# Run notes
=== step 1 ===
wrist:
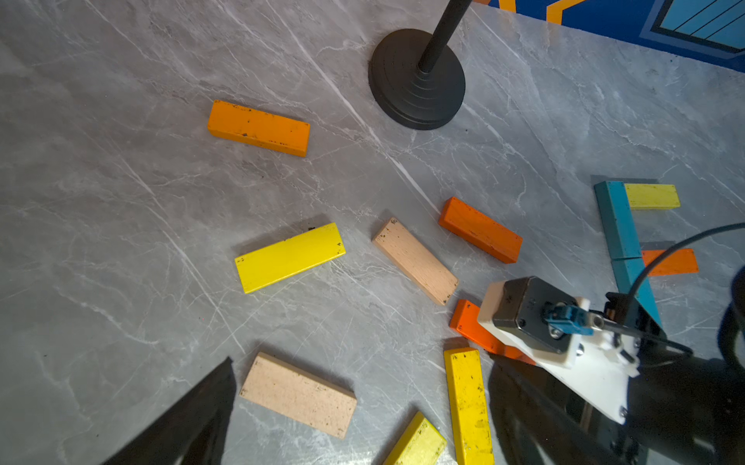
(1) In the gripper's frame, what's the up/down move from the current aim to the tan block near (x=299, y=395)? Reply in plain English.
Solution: The end-effector-frame vertical offset from the gripper line to the tan block near (x=299, y=395) comes out to 0.115 meters down.
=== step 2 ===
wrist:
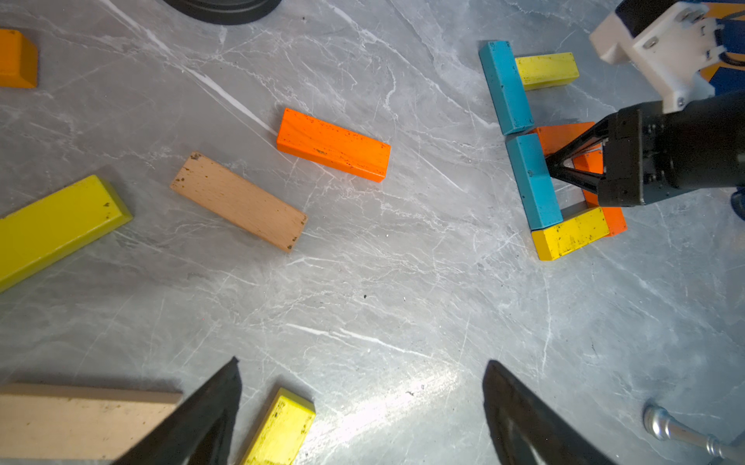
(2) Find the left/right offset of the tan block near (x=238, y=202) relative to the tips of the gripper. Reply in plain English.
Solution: I need to move sideways to line up with the tan block near (x=238, y=202), and the move is 0.087 meters left.
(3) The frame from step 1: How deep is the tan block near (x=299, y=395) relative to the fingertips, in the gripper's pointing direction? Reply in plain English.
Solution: Counting only the direction the gripper points, the tan block near (x=299, y=395) is ahead of the jaw tips by 0.065 meters.
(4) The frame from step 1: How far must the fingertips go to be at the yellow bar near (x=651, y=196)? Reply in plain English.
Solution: The distance from the fingertips to the yellow bar near (x=651, y=196) is 0.448 meters.
